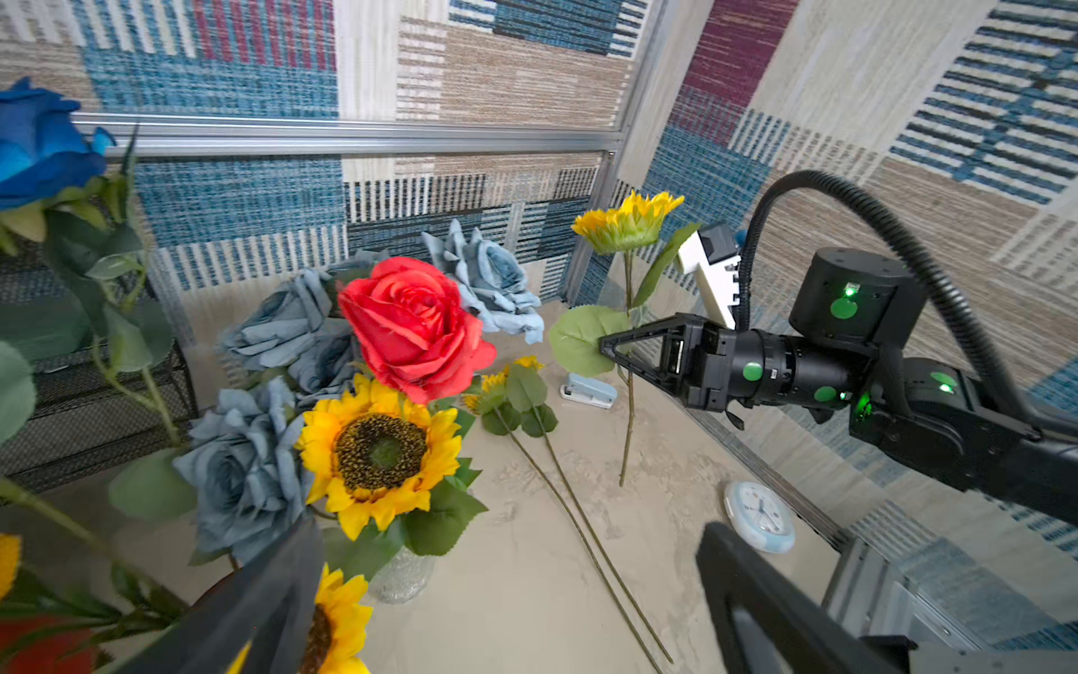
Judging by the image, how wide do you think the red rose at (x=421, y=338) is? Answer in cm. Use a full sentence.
To grasp the red rose at (x=421, y=338), the gripper must open about 5.5 cm.
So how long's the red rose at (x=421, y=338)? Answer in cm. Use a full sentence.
The longest measurement of the red rose at (x=421, y=338) is around 7.8 cm.
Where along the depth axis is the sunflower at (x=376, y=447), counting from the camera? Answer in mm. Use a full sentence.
The sunflower at (x=376, y=447) lies at roughly 223 mm from the camera.
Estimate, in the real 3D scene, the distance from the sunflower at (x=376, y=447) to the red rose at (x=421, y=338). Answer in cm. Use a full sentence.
The real-world distance between the sunflower at (x=376, y=447) and the red rose at (x=421, y=338) is approximately 7.9 cm.
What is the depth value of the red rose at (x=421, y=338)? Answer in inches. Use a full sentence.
The red rose at (x=421, y=338) is at a depth of 7.5 in.
